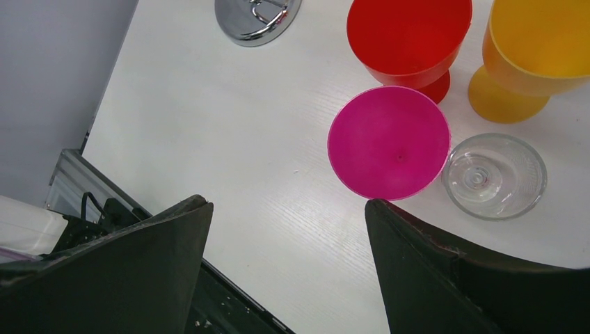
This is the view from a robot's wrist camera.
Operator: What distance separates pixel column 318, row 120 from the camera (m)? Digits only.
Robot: 0.41
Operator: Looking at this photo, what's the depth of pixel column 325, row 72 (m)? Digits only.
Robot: 0.41
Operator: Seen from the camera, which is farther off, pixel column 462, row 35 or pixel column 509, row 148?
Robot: pixel column 509, row 148
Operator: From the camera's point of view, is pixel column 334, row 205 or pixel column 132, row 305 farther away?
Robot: pixel column 334, row 205
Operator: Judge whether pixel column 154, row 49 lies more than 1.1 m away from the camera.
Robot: No.
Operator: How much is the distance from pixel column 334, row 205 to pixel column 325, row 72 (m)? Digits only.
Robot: 0.18
